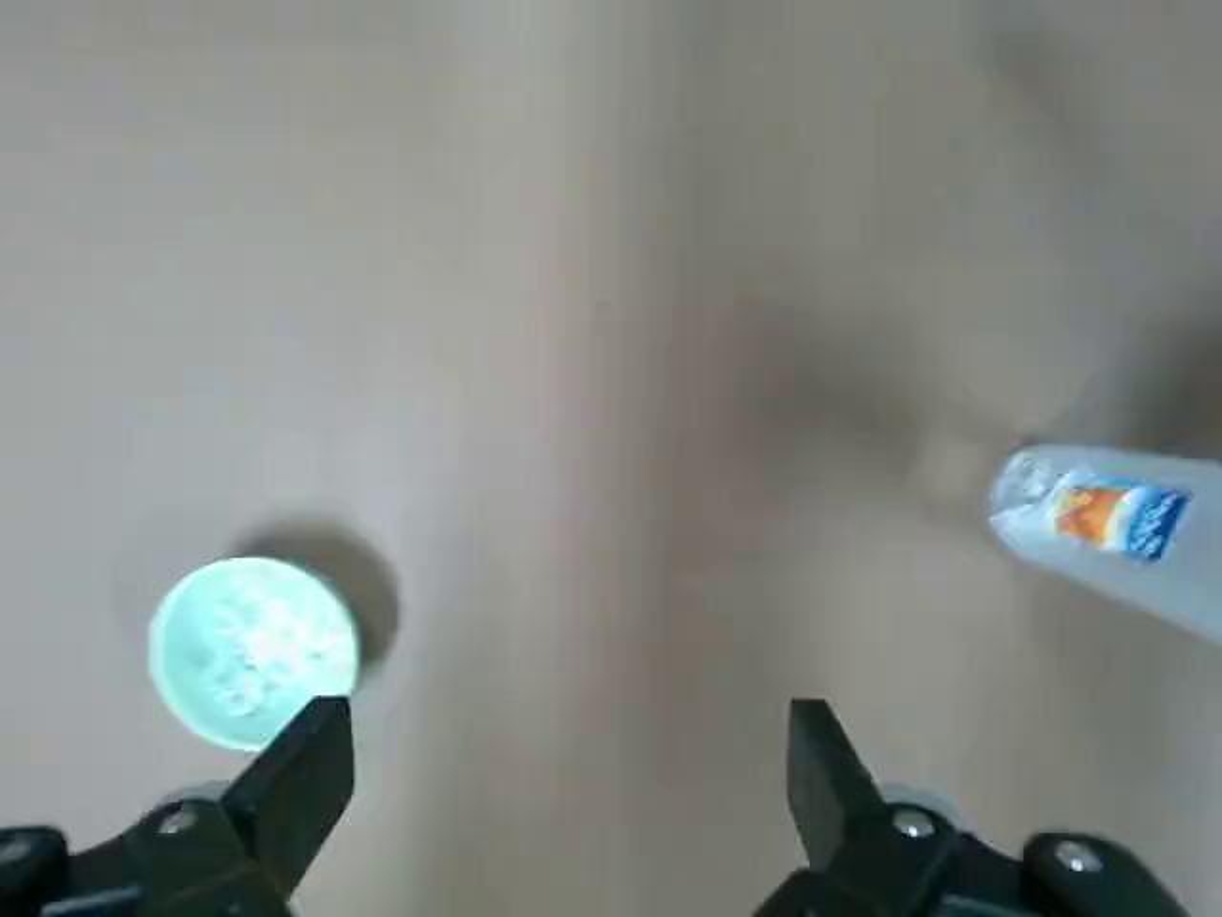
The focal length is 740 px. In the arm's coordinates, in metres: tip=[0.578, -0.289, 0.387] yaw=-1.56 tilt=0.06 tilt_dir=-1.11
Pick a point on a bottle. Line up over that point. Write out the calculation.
Bottle: pixel (1127, 524)
Going straight down, the gripper lands at: (585, 484)
Gap right in the picture ≈ 0.309 m
Gap up in the picture ≈ -0.008 m
Picture right, in the arm's axes = (cos(yaw), sin(yaw)) = (cos(-1.56), sin(-1.56)) = (0.011, -1.000)
Picture up, in the arm's axes = (-sin(yaw), cos(yaw)) = (1.000, 0.011)
Move = gap right × picture right + gap up × picture up = 0.309 × (0.011, -1.000) + (-0.008) × (1.000, 0.011) = (-0.005, -0.309) m
Target = tip + move = (0.578, -0.289) + (-0.005, -0.309) = (0.573, -0.598) m
Distance to move = √((-0.005)² + (-0.309)²) = 0.309 m
Lined up before moving (within 0.02 m)? 0.309 ≥ 0.02, so no
